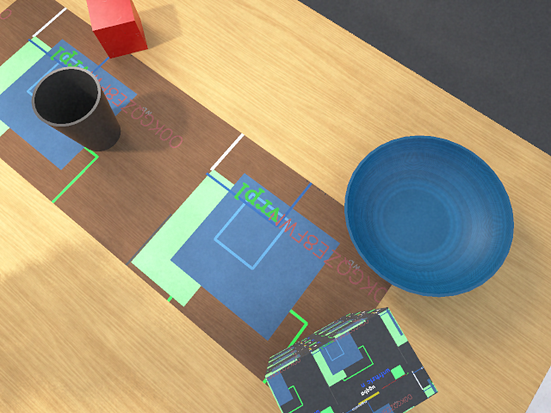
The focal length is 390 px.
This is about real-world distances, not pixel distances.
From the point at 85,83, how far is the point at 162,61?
11.7 centimetres

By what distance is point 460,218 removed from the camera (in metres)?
0.452

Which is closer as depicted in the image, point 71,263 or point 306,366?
point 306,366

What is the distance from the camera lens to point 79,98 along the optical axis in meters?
0.463

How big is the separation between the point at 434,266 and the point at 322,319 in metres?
0.137

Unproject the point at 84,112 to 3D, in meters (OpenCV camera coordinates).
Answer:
(-0.235, -0.116, 0.483)

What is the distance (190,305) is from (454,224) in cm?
31.2

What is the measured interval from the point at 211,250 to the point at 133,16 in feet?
0.995

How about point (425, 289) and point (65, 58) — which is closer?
point (425, 289)

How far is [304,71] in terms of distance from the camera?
519 mm

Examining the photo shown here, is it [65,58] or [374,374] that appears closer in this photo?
[374,374]

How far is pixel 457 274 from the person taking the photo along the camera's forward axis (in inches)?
16.48

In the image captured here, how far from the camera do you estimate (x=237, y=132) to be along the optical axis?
49.3 centimetres

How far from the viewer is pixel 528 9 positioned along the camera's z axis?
60.0 cm

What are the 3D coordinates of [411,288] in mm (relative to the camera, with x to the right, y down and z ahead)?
(138, 83, 398)

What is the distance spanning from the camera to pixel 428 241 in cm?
44.6

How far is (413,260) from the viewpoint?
440mm
